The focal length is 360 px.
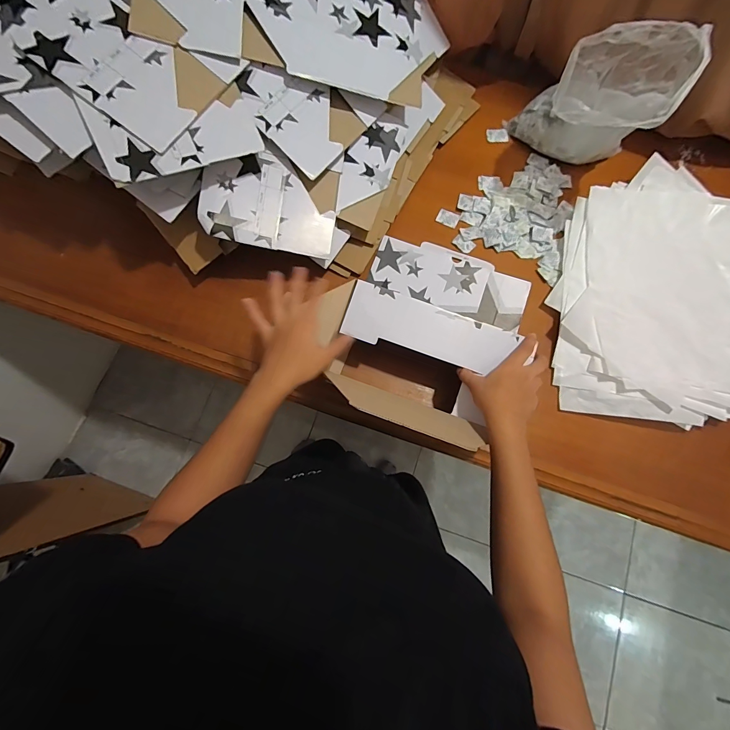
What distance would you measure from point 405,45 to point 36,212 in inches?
28.47

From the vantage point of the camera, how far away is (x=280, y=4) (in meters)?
0.52

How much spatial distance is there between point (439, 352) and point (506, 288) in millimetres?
217

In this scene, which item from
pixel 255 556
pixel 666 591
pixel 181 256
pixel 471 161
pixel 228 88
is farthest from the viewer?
pixel 666 591

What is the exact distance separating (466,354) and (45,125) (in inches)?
24.70

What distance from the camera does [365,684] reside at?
0.39m

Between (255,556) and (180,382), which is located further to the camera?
(180,382)

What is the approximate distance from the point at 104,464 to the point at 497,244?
4.912ft

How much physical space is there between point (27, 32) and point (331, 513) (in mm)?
716

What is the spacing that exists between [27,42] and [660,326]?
98.9cm

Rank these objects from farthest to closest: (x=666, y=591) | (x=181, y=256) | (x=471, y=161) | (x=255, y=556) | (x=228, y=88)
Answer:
(x=666, y=591) → (x=471, y=161) → (x=181, y=256) → (x=228, y=88) → (x=255, y=556)

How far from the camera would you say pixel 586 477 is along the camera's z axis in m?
0.58

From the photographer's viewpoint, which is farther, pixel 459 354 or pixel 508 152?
pixel 508 152

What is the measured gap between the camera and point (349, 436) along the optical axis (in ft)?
4.43

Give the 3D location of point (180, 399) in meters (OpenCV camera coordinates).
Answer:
(-0.717, 0.134, 1.392)

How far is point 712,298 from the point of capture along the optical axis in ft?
2.04

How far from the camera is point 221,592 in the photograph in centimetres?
41.0

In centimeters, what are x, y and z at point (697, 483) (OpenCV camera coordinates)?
(52.5, 18.7, 56.8)

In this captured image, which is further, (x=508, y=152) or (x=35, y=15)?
(x=508, y=152)

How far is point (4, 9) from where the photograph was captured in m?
0.45

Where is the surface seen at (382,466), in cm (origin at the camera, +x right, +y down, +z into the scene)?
(6.2, 36.5, 129.9)

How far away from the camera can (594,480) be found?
57.7cm

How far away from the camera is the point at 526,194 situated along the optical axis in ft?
2.25
